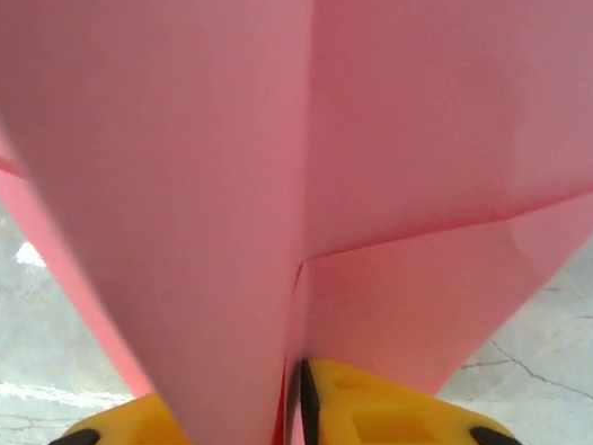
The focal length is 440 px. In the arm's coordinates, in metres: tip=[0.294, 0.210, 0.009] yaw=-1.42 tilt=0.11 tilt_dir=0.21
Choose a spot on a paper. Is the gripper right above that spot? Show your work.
Paper: at (374, 117)
Going straight down, the gripper lands at: (282, 381)
Error right in the picture ≈ 0.015 m
Error up in the picture ≈ 0.054 m
Picture right, in the arm's axes = (cos(yaw), sin(yaw)) = (cos(-1.42), sin(-1.42)) = (0.150, -0.989)
Picture up, in the arm's axes = (-sin(yaw), cos(yaw)) = (0.989, 0.150)
Move = error right · picture right + error up · picture up = 0.015 · (0.150, -0.989) + 0.054 · (0.989, 0.150) = (0.056, -0.007) m
Target = tip + move = (0.294, 0.210) + (0.056, -0.007) = (0.350, 0.203) m
Distance to move = √(0.056² + (-0.007)²) = 0.056 m
Lined up (within 0.02 m)? 0.056 ≥ 0.02, so no
